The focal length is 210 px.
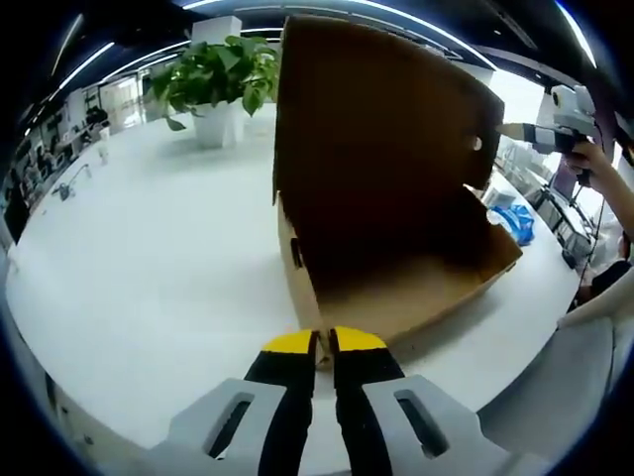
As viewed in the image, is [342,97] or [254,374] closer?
[254,374]

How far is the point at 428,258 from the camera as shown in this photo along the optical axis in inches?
10.77

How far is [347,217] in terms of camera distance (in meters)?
0.238

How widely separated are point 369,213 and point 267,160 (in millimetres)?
290

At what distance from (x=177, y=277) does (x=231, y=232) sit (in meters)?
0.098

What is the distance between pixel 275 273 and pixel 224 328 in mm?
89

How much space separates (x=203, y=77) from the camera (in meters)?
0.276

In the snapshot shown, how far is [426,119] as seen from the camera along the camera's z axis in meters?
0.183

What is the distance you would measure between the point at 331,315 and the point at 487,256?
0.247 metres

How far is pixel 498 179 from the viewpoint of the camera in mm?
643

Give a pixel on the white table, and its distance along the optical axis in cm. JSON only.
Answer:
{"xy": [148, 268], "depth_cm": 20.6}

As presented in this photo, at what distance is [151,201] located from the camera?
294 mm

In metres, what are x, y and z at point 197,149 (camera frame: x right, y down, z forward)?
(-0.340, -0.233, 0.452)

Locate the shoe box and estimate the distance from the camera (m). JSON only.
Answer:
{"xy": [396, 289], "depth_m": 0.233}

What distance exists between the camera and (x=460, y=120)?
0.618 ft

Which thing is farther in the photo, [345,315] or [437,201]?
[437,201]

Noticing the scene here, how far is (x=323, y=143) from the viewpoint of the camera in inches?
7.01

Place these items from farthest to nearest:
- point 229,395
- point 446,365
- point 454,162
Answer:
point 454,162 → point 446,365 → point 229,395

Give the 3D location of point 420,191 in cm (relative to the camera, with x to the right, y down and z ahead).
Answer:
(12.2, -5.6, 24.2)
